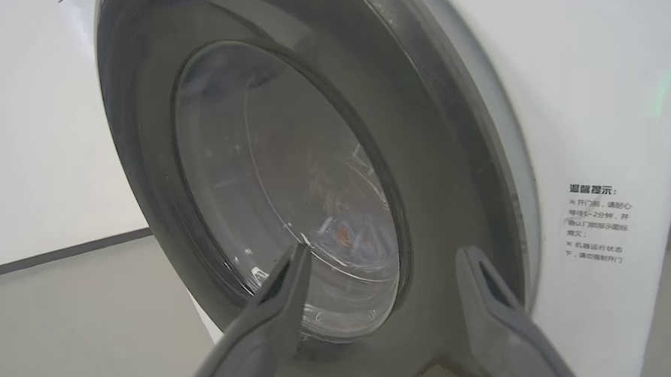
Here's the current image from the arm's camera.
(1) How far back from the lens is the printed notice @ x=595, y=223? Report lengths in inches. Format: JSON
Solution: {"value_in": 7.1}
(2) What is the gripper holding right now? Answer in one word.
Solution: Nothing
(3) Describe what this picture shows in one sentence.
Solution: Two gripper fingers are in front of a white machine with a round, dark-rimmed glass door, and there is Chinese text printed to the right of it.
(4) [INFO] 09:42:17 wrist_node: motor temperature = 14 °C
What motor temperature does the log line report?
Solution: The log line reports a motor temperature of 14 °C.
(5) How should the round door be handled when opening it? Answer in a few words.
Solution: Gently, without forcing it.
